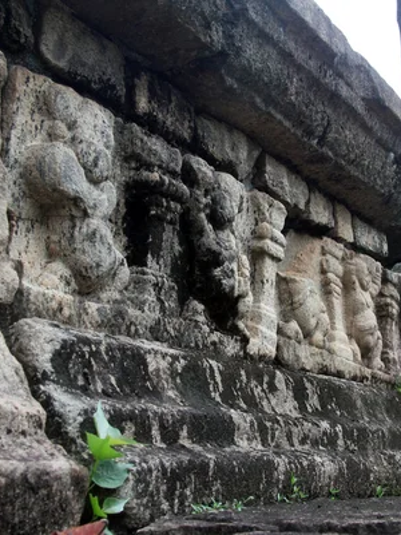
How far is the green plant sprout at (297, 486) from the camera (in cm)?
242.0
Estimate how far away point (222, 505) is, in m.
2.041
